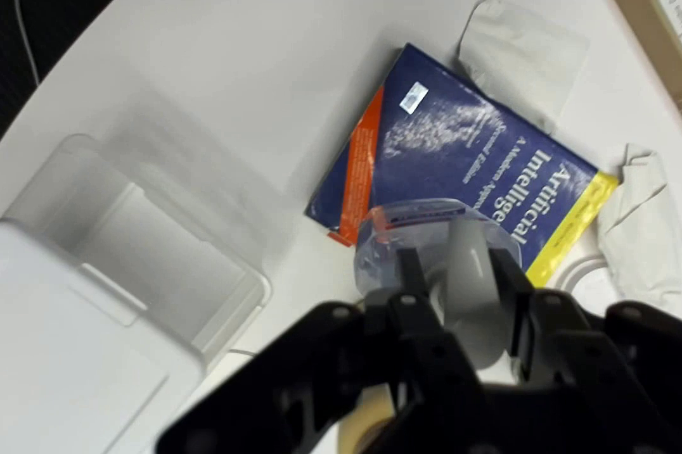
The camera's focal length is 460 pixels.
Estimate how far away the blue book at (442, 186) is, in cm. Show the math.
True size ≈ 24.1 cm
Edge pixels: (354, 130), (560, 262)
Size in pixels = √((560 - 354)² + (262 - 130)²) = 245 px
Depth = focal length × true size / size in pixels = 460 × 24.1 / 245 = 45.2 cm
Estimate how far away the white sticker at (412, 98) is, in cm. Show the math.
True size ≈ 2.7 cm
Edge pixels: (405, 110), (422, 85)
Size in pixels = √((422 - 405)² + (110 - 85)²) = 30 px
Depth = focal length × true size / size in pixels = 460 × 2.7 / 30 = 41.4 cm
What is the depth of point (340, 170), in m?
0.436
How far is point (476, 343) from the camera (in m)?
0.153
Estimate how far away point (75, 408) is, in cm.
37.3
